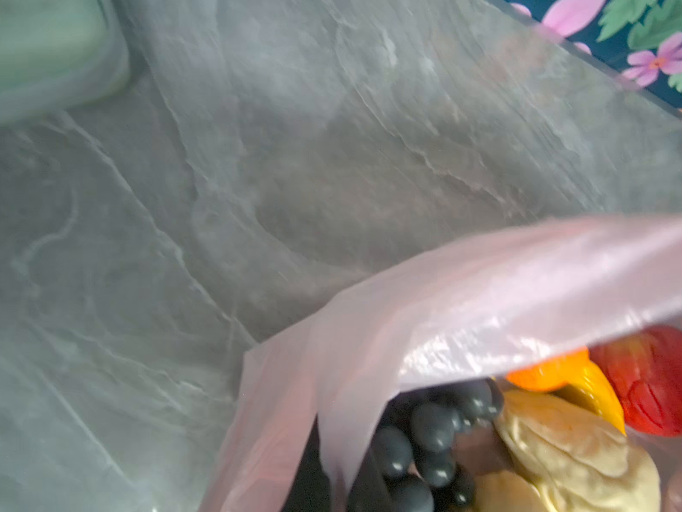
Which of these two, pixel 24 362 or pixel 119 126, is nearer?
pixel 24 362

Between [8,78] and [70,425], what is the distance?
0.436ft

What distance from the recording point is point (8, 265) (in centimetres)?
12.3

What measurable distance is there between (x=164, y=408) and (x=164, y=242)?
0.247 feet

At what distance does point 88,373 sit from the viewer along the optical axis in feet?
0.422

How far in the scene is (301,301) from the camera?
16.3 centimetres

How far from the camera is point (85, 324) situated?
0.427 feet

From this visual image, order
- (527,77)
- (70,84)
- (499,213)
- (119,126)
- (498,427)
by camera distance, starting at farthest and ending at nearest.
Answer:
(527,77), (499,213), (498,427), (119,126), (70,84)

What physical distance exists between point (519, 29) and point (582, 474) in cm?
30.6

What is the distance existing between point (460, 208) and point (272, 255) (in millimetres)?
137

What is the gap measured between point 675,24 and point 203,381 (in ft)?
1.565

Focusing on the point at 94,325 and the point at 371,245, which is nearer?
the point at 94,325

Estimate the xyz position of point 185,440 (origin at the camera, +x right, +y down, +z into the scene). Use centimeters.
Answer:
(-7.6, 8.4, 13.8)

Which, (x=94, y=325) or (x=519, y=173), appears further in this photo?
(x=519, y=173)

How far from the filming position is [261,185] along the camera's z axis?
0.162 meters

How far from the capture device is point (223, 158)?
15.7cm

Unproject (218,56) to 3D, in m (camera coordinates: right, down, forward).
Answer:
(-0.069, -0.105, 0.161)

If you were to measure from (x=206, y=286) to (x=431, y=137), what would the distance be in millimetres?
173

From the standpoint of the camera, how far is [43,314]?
4.94 inches

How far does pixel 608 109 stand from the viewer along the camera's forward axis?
277 millimetres

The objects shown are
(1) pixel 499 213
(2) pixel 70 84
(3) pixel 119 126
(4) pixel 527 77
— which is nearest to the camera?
(2) pixel 70 84

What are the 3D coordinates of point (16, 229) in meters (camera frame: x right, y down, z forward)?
(-0.144, -0.011, 0.125)

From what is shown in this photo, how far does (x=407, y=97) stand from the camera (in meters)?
0.201
